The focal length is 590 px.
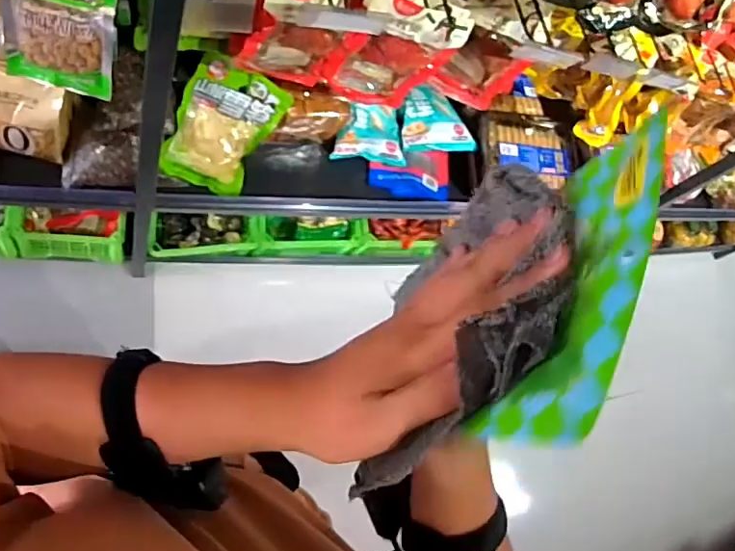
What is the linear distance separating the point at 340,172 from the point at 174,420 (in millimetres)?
898

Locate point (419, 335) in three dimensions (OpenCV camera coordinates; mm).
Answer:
(26, 30, 296)

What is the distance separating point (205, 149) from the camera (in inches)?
38.25

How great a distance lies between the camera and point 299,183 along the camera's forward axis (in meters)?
1.129

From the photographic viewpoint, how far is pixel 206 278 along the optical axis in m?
1.602

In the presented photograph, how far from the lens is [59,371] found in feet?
0.998

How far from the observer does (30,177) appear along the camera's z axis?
3.030 ft

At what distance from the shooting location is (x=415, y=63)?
31.06 inches

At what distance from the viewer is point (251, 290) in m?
1.862

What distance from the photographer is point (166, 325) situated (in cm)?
147.0

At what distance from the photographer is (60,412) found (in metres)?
0.295

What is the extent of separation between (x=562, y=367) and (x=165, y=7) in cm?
43.9

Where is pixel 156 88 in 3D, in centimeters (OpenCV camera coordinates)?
(-22.6, -20.3, 59.2)

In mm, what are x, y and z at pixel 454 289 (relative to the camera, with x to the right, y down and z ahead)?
(45, 8, 308)
